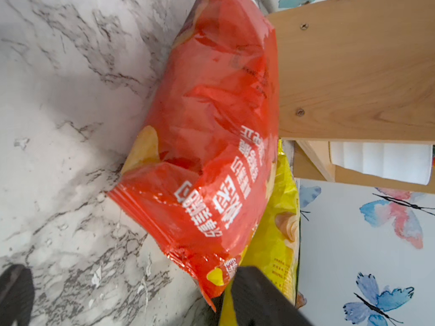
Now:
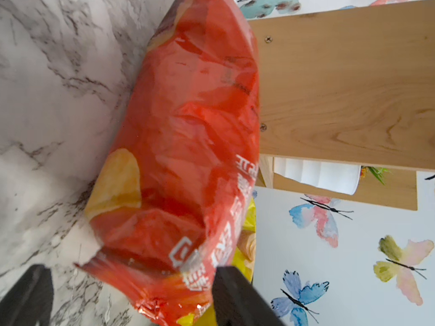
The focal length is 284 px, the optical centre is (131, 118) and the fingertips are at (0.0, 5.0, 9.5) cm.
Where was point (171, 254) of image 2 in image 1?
[176, 193]
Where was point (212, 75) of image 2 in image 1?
[222, 62]
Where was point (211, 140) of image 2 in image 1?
[217, 114]
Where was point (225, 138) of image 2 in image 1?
[230, 112]
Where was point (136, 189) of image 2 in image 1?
[155, 153]
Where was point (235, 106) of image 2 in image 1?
[241, 86]
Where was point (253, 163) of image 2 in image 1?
[257, 132]
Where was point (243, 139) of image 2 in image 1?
[248, 113]
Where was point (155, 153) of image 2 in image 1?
[170, 125]
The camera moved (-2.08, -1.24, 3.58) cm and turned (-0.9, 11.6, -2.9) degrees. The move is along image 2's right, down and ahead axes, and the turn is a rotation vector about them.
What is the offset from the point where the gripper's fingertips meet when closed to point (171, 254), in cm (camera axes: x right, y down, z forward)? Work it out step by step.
Same point in image 1: (176, 193)
Lens distortion: small
With the camera's turn undone = (176, 193) rotated by (0.9, -11.6, 2.9) degrees = (114, 188)
Disparity in y = 188 − 254 = -66 px
Pixels from centre = 188 − 118 = 70 px
Depth = (focal length × move down − pixels from centre × move ahead) ÷ disparity = (284 × (-1.24) − 70 × 3.58) ÷ (-66) = (-352.16 − 250.6) ÷ (-66) = -602.76 ÷ (-66) = 9.1 cm
Right of the camera ≈ 1.3 cm
Down from the camera ≈ 4.1 cm
Offset = (right, down, depth) − fingertips = (1.3, 4.1, 9.1) − (0.0, 5.0, 9.5) = (1.3, -0.9, -0.4) cm
Is that point where the fingertips would close? yes
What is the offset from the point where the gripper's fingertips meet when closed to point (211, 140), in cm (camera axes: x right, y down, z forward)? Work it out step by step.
Same point in image 1: (217, 114)
Lens distortion: small
With the camera's turn undone = (217, 114) rotated by (0.9, -11.6, 2.9) degrees = (157, 113)
Disparity in x = 157 − 211 = -54 px
Pixels from centre = 157 − 131 = 26 px
Depth = (focal length × move right − pixels from centre × move ahead) ÷ disparity = (284 × (-2.08) − 26 × 3.58) ÷ (-54) = (-590.72 − 93.08) ÷ (-54) = -683.8 ÷ (-54) = 12.7 cm
Right of the camera = (x − centre x) × depth ÷ focal length = (211 − 131) × 12.7 ÷ 284 = 3.6 cm
Down from the camera = (y − centre y) × depth ÷ focal length = (140 − 118) × 12.7 ÷ 284 = 1.0 cm
Offset = (right, down, depth) − fingertips = (3.6, 1.0, 12.7) − (0.0, 5.0, 9.5) = (3.6, -4.0, 3.2) cm
Is that point where the fingertips would close? no
